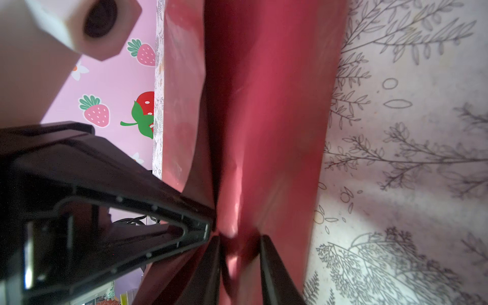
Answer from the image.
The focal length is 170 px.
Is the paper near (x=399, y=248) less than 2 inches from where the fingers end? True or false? False
